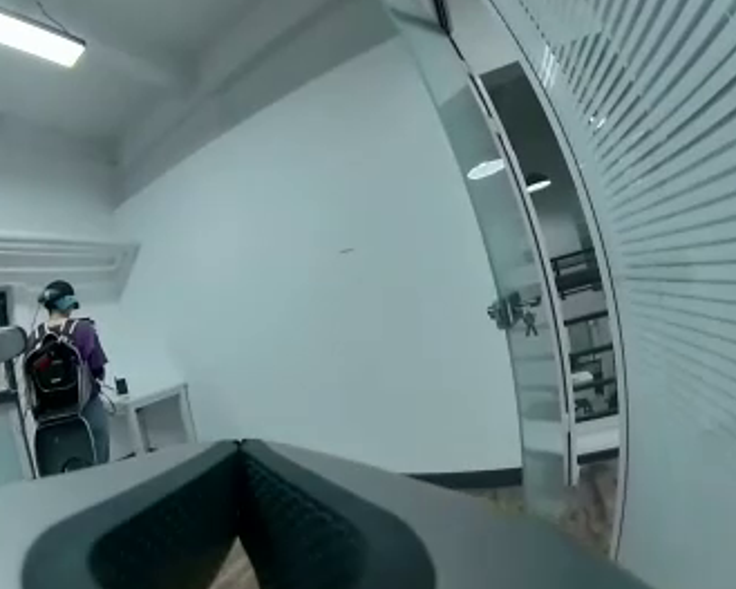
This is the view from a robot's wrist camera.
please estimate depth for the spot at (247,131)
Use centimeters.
199.2 centimeters
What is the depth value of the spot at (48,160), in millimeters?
1875 millimeters
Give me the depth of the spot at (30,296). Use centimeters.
175.3 centimeters
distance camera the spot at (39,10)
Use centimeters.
99.5 centimeters
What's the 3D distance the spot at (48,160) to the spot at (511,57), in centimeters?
347.7 centimeters
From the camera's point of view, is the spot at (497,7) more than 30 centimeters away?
yes
